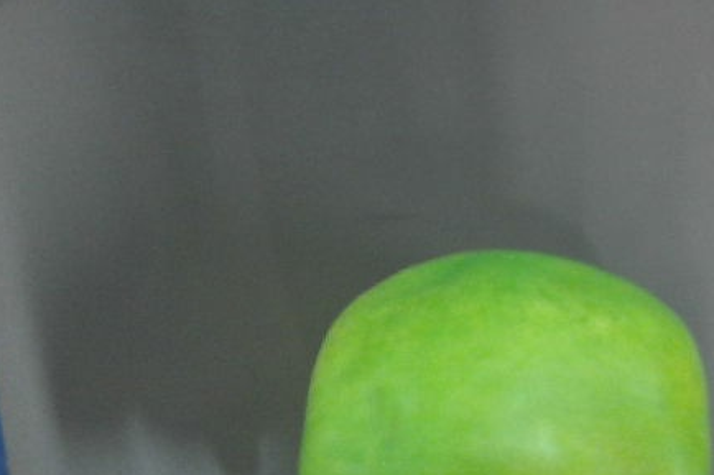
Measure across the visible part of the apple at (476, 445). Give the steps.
Physical span ≈ 8.2 cm
Edges: (301, 445), (709, 445)
Apparent span = 709 - 301 = 408 px
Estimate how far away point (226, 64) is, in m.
0.174
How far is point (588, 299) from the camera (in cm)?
14.8
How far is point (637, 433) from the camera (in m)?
0.140
